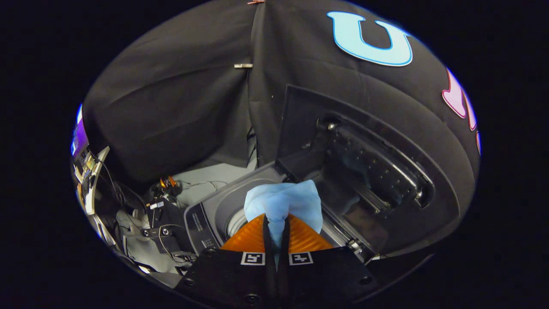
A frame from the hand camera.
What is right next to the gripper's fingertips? A light blue cloth
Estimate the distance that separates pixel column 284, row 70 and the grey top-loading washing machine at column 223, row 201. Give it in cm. It's about 72.2 cm.
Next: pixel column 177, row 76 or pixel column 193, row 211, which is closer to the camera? It's pixel column 193, row 211.
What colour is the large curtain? The large curtain is black.
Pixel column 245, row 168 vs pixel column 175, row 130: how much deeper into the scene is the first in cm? Estimated 23.9 cm.
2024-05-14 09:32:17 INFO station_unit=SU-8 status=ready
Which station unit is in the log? The station unit in the log is SU-8.
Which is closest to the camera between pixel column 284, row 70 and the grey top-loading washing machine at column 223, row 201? The grey top-loading washing machine at column 223, row 201, it seems.
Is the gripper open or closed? Mostly closed
